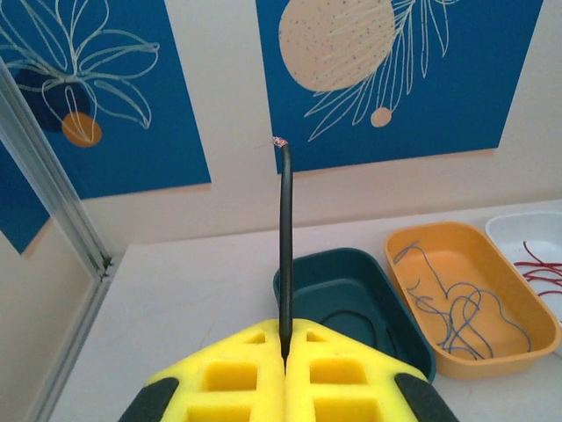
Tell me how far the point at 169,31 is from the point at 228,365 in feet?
1.73

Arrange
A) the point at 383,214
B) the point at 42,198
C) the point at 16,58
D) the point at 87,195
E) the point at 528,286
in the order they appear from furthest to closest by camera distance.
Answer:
the point at 383,214 → the point at 87,195 → the point at 42,198 → the point at 16,58 → the point at 528,286

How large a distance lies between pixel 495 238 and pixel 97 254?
75.8 centimetres

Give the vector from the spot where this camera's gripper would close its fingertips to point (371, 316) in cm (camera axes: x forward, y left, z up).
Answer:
(43.1, -13.4, -12.7)

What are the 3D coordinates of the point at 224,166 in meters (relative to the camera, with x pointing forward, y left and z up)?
(0.625, 0.103, 0.079)

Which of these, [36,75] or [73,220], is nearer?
[36,75]

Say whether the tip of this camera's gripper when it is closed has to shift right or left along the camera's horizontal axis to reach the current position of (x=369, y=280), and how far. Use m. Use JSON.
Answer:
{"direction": "right", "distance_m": 0.139}

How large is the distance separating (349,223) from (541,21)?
44.3 centimetres

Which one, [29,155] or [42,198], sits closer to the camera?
[29,155]

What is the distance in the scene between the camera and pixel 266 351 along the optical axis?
0.241 feet

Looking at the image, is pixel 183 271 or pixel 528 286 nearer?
pixel 528 286

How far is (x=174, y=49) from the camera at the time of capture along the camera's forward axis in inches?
19.80

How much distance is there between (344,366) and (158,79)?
21.65 inches

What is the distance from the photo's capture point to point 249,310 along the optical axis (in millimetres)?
562

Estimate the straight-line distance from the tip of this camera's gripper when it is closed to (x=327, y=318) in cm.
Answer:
46.2

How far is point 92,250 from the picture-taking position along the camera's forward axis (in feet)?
2.26

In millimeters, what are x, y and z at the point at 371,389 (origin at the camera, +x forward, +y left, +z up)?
(59, -15, -31)

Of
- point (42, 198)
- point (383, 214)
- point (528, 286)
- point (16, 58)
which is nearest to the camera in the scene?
point (528, 286)

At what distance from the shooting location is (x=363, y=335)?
19.78 inches

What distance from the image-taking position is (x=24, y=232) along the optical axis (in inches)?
21.34

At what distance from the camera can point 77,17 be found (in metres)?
0.47

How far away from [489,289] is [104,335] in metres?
0.61

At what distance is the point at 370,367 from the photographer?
6.6cm

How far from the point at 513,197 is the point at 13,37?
2.993 feet

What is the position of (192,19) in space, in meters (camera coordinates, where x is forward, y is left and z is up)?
(0.481, 0.125, 0.268)

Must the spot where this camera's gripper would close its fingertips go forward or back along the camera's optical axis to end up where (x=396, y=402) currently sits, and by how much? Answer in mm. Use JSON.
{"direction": "back", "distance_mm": 38}

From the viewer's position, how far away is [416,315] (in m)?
0.46
